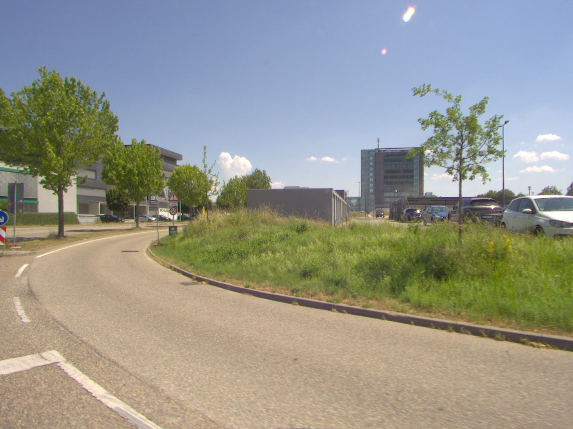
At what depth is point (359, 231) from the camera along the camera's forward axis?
11900 mm

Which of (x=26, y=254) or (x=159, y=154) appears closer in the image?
(x=26, y=254)

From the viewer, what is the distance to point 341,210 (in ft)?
107

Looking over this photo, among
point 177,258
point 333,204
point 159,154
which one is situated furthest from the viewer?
point 159,154

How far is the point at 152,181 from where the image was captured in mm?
37456

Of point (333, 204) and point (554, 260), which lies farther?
point (333, 204)

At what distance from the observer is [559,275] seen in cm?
608

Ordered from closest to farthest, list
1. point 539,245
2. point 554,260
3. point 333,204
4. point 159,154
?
point 554,260 → point 539,245 → point 333,204 → point 159,154

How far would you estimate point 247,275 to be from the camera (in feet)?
30.1

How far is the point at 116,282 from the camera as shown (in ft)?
30.1

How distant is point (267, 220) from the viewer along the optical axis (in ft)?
59.3

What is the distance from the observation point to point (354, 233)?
439 inches

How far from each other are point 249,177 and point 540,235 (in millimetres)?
69867

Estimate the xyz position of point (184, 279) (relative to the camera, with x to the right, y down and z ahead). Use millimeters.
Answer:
(-2856, 1756, 9973)

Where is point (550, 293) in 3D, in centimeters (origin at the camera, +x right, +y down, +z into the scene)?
(408, 118, 527)

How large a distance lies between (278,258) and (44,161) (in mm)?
16296

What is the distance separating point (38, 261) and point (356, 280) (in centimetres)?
1195

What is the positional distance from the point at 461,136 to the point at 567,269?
320 cm

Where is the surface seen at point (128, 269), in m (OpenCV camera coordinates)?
(-5.12, 1.72, 11.58)

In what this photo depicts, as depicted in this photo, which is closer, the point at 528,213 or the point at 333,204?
the point at 528,213

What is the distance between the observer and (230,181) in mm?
65797

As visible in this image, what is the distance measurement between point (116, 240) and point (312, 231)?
17656mm

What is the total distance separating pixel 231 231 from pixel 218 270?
5.21m
